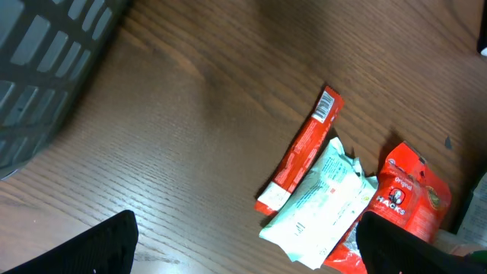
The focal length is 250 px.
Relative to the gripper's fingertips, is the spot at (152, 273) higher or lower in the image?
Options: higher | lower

lower

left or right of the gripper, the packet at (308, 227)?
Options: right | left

right

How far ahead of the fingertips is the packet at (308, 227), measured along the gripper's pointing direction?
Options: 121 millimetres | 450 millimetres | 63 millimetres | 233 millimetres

121 millimetres

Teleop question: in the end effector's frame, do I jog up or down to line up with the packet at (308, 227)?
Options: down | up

down

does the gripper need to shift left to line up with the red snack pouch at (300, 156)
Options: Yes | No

No

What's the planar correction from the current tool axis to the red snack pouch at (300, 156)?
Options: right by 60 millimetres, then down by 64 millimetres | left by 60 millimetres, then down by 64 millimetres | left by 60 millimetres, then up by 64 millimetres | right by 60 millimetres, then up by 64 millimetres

right by 60 millimetres, then down by 64 millimetres

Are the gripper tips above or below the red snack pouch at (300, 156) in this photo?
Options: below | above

below

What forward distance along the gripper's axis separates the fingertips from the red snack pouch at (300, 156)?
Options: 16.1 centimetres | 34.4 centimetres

16.1 centimetres

